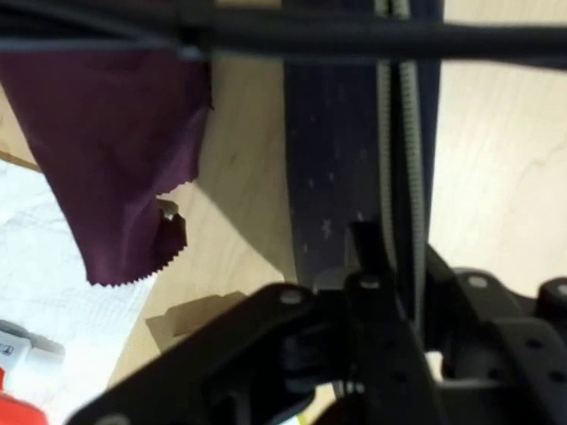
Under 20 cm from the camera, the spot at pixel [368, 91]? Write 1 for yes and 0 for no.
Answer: 1
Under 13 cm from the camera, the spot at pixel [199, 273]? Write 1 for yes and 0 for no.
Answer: 0
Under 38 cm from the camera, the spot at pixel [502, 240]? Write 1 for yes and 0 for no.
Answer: 1
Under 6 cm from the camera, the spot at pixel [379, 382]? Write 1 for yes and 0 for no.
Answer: 0
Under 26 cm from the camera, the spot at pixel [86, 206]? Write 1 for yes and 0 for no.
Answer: 1
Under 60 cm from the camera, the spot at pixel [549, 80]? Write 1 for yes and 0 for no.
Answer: 1
